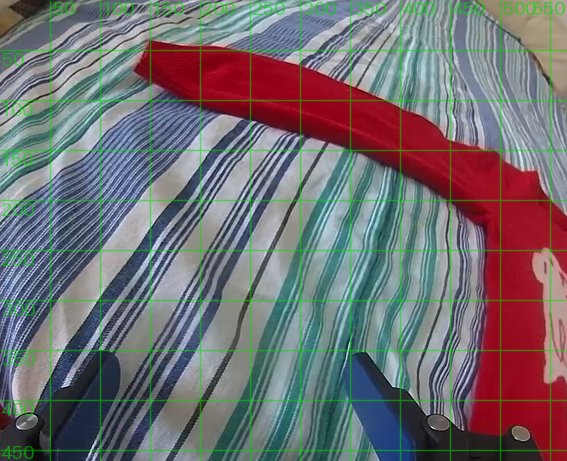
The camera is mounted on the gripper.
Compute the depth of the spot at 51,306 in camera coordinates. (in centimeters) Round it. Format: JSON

{"estimate_cm": 10}

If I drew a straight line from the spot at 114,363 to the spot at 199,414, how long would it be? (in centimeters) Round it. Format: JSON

{"estimate_cm": 4}

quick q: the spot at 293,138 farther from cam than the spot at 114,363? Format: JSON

{"estimate": true}

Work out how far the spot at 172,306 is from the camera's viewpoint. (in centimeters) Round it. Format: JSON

{"estimate_cm": 13}

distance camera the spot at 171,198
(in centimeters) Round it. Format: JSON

{"estimate_cm": 16}

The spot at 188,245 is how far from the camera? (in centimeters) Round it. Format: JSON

{"estimate_cm": 15}

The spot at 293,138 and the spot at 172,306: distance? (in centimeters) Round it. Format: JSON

{"estimate_cm": 15}

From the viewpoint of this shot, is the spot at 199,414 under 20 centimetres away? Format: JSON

{"estimate": true}

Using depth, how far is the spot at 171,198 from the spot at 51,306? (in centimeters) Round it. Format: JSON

{"estimate_cm": 8}

